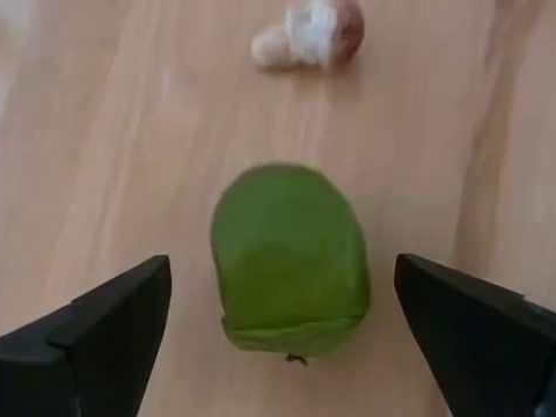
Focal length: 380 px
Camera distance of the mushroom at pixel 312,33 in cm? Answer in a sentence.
Looking through the camera, the mushroom at pixel 312,33 is about 12.1 cm away.

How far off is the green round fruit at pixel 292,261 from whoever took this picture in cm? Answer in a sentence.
The green round fruit at pixel 292,261 is at a depth of 9.0 cm.

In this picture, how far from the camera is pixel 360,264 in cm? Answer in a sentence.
The distance from the camera to pixel 360,264 is 9.3 cm.

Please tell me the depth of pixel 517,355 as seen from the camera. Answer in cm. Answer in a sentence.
The distance from the camera to pixel 517,355 is 6.7 cm.

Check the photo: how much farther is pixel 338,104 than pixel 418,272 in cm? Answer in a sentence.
From the viewpoint, pixel 338,104 is farther than pixel 418,272 by approximately 3.7 cm.

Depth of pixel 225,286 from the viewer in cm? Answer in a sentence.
In this image, the depth of pixel 225,286 is roughly 9.1 cm.

